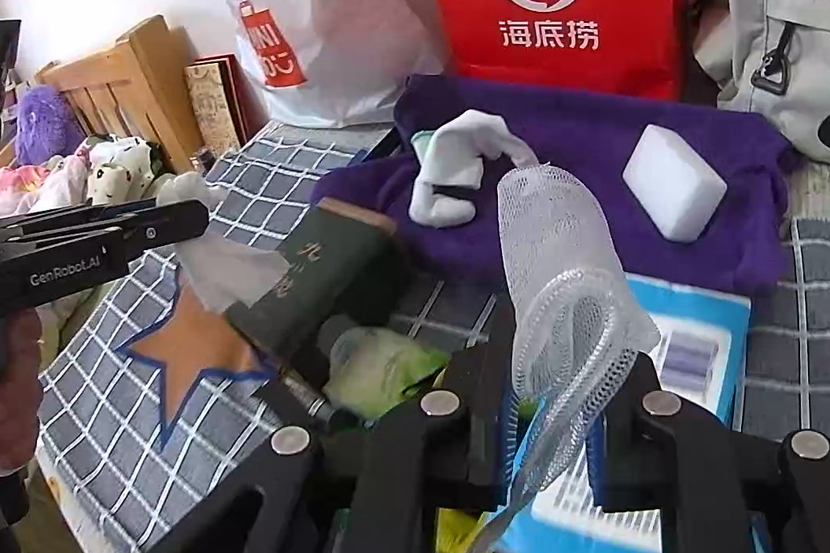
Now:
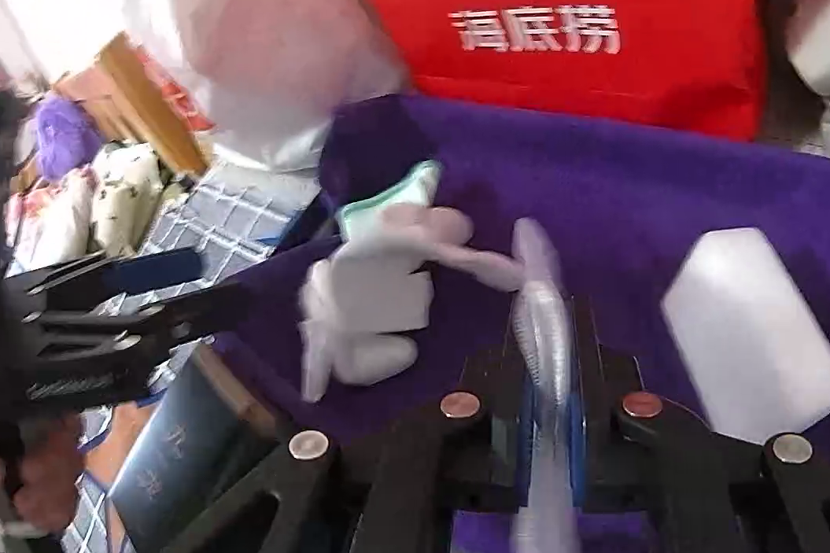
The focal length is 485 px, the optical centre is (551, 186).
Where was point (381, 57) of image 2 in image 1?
[431, 50]
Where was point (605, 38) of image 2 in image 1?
[591, 40]
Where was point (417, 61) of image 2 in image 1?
[463, 53]
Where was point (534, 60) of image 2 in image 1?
[546, 52]
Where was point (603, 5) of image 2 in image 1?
[592, 22]
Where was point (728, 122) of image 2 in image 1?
[658, 91]
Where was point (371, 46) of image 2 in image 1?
[427, 41]
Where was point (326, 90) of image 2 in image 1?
[396, 65]
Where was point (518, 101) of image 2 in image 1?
[531, 80]
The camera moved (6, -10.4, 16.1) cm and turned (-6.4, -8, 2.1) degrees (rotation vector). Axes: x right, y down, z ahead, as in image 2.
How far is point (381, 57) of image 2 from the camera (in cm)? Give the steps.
In image 1: (431, 50)
Lens distortion: too large to triangulate
Depth by eye: about 33.0 cm
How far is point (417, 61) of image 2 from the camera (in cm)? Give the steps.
In image 1: (463, 53)
Lens distortion: small
Without the rotation = (463, 53) rotated by (6.4, 8, -2.1) degrees = (524, -2)
Disparity in x = 524 - 417 = 107 px
Pixels from centre = 524 - 551 = -27 px
Depth = (focal length * move right - pixels from centre * move ahead) / disparity = (485 * 6 - (-27) * 16.1) / 107 = (2910 - (-434.7)) / 107 = 3344.7 / 107 = 31.3 cm
